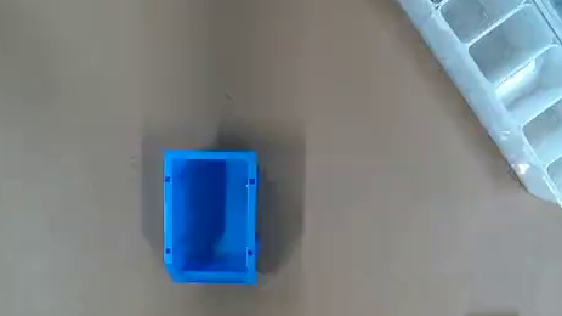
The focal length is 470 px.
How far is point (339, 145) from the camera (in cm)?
64.0
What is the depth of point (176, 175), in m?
0.584
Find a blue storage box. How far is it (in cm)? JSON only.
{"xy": [209, 214], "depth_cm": 65.1}
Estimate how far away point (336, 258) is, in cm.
65.4
